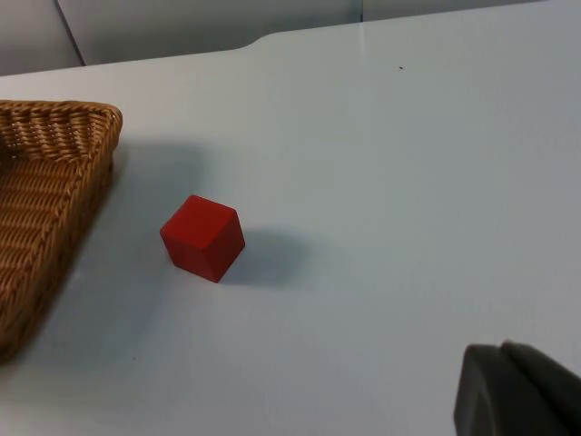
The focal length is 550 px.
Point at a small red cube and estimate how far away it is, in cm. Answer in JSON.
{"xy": [202, 238], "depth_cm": 46.7}
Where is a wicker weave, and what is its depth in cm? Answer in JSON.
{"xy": [57, 145], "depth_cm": 60.3}
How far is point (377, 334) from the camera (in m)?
0.45
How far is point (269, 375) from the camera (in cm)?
43.5
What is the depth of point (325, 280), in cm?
48.7
